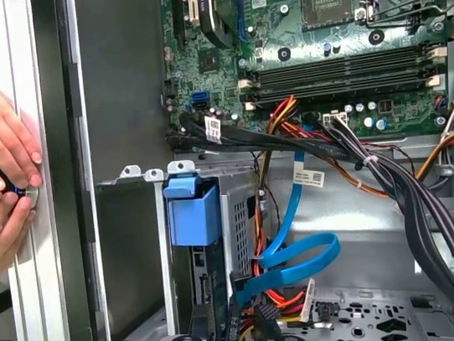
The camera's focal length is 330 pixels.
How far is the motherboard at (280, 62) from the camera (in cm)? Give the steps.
True size ≈ 24.2 cm
Endpoints: (165, 62), (446, 62)
Size in pixels = 446 - 165 = 281 px
Distance from the camera = focal length * true size / size in pixels = 330 * 24.2 / 281 = 28.4 cm
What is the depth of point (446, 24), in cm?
25.3
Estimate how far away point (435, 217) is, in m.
0.197
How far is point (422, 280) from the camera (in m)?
0.291
